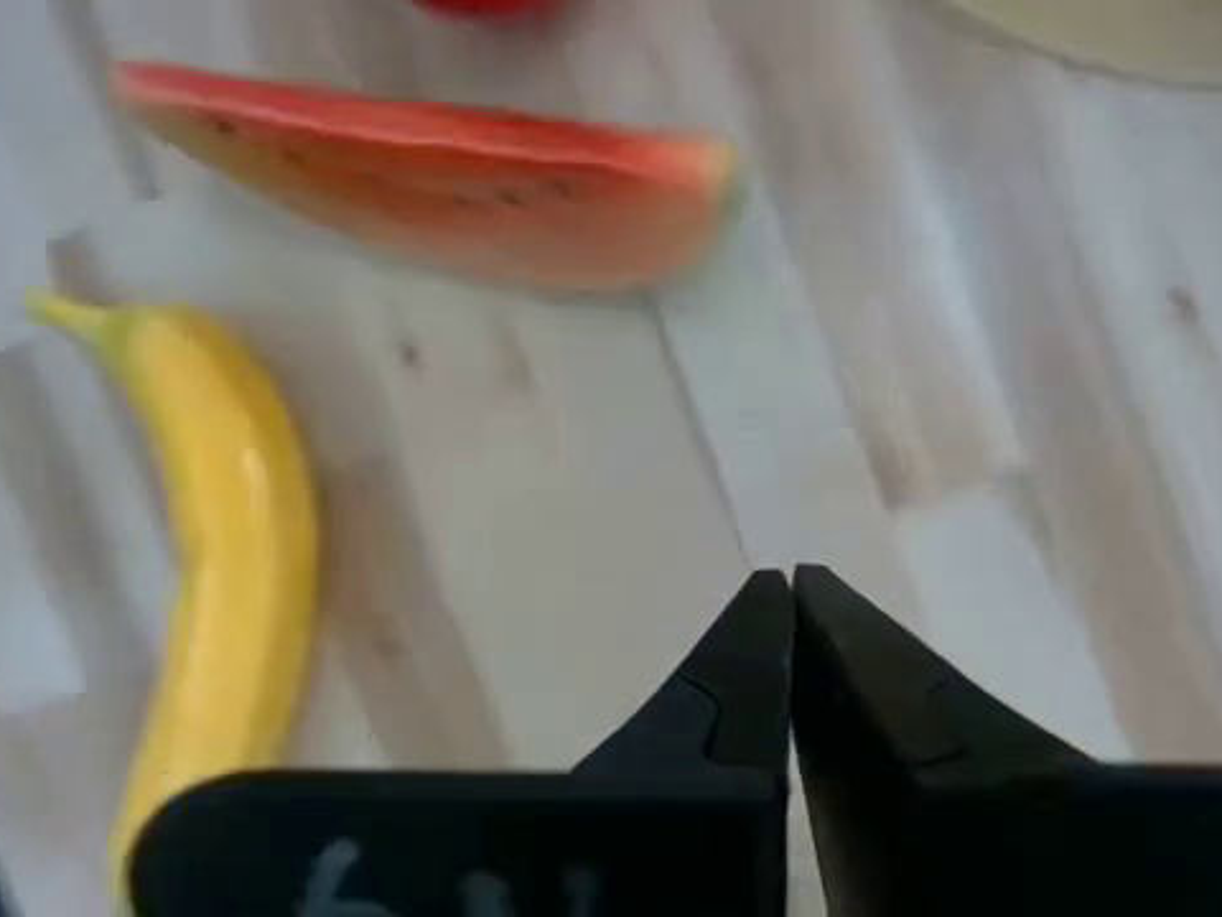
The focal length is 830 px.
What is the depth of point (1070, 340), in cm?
24.1
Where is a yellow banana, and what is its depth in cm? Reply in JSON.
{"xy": [207, 406], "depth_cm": 23.3}
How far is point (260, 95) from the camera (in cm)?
19.5
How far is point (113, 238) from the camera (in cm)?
26.6
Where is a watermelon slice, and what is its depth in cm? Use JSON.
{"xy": [535, 202], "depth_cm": 20.3}
